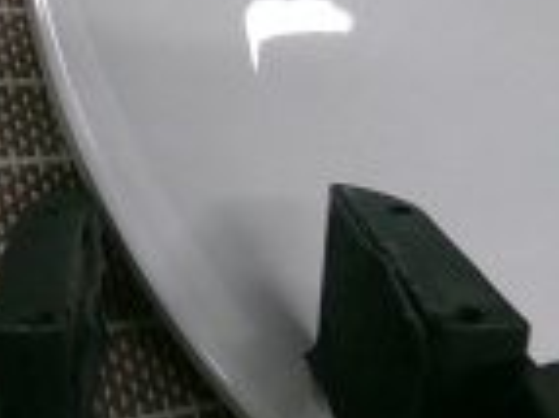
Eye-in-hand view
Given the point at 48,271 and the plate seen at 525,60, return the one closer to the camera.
I'd say the point at 48,271.

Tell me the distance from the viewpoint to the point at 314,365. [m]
It's about 0.098 metres away.

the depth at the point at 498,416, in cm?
About 7.5 centimetres.

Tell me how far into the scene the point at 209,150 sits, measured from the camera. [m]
The camera is 0.108 metres from the point at 209,150.

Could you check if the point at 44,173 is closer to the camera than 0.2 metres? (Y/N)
Y

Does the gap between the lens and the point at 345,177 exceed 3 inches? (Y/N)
Y

